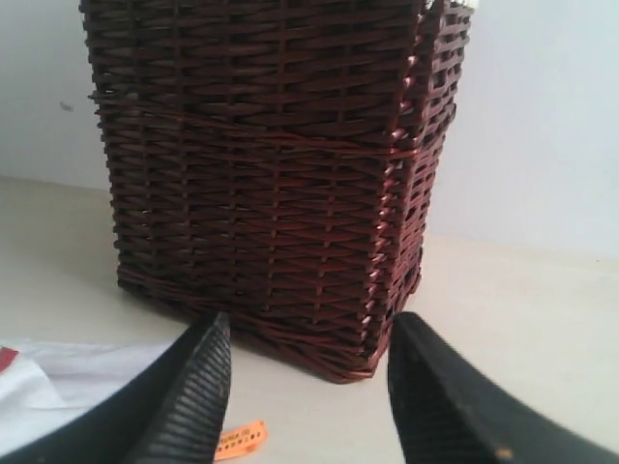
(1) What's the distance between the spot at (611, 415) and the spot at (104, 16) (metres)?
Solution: approximately 0.529 m
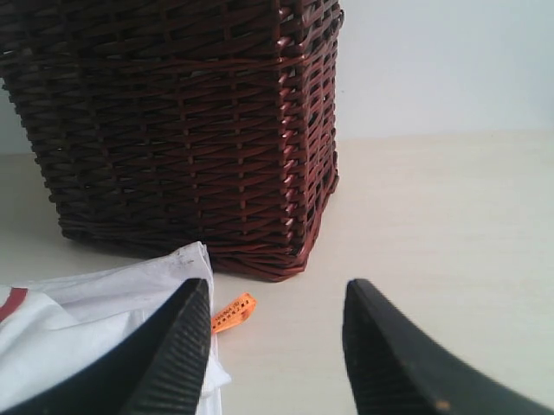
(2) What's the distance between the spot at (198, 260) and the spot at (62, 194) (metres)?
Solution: approximately 0.171 m
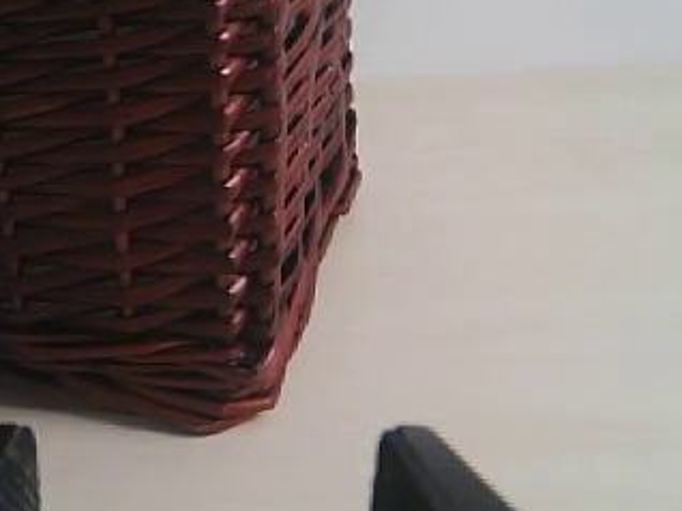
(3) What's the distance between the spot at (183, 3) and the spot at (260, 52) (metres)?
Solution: approximately 0.032 m
